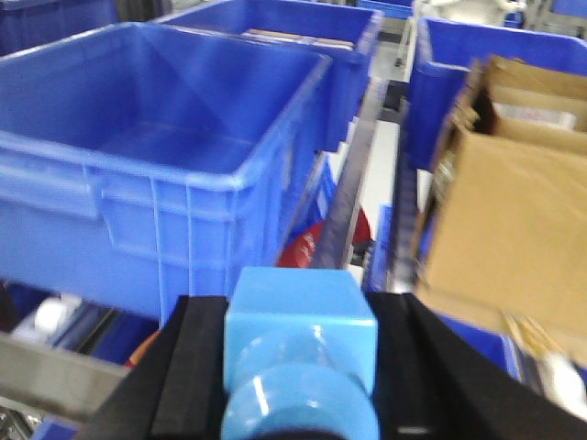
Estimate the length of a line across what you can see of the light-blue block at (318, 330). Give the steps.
Actual size ≈ 3.0 cm
Edges: (226, 330), (377, 331)
Size in the image = √((377 − 226)² + (331 − 330)²) = 151 px
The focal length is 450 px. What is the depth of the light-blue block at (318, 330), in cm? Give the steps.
Depth = focal length × actual size / size in the image = 450 × 3.0 / 151 = 8.9 cm
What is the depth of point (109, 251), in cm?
39.9
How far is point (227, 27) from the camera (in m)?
1.03
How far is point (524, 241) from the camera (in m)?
0.41
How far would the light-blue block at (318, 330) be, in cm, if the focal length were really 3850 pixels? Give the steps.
Depth = focal length × actual size / size in the image = 3850 × 3.0 / 151 = 76.5 cm
